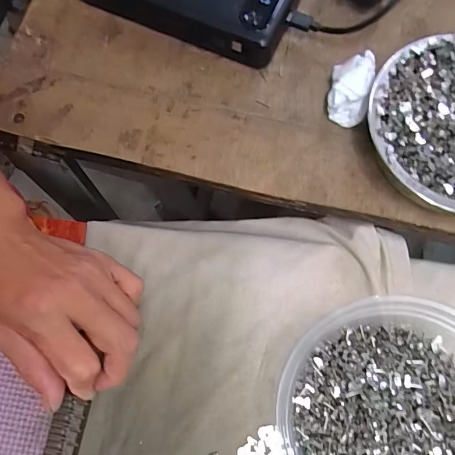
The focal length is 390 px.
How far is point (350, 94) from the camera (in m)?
0.247
